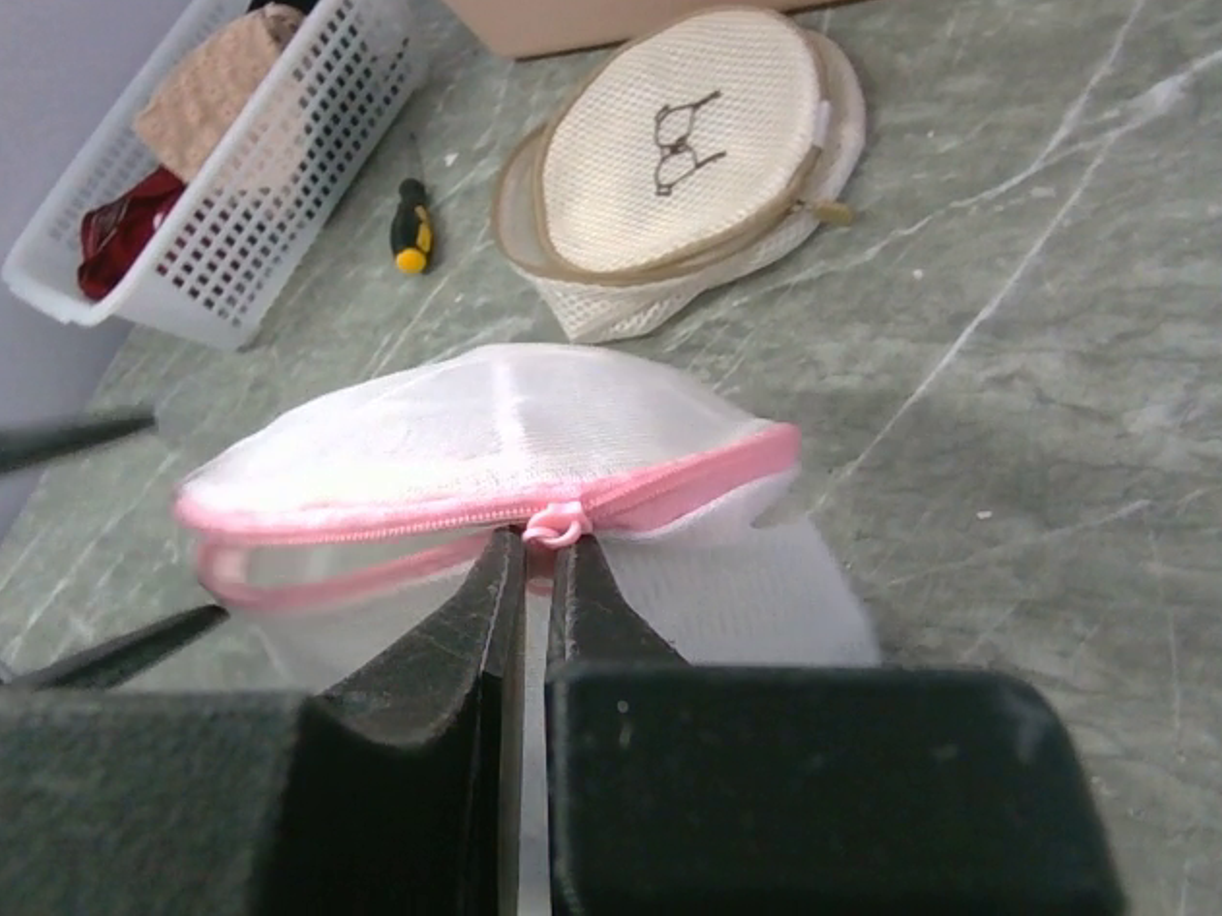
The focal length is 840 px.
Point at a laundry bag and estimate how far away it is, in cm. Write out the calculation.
Location: (674, 181)
Edges: (510, 259), (851, 70)
Apparent span = sqrt((851 - 510)^2 + (259 - 70)^2) = 390 px
Physical span ≈ 18.1 cm
Distance from the camera = focal length * physical span / apparent span = 840 * 18.1 / 390 = 39.0 cm
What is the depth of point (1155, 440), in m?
0.264
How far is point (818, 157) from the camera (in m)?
0.365
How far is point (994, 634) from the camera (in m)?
0.264
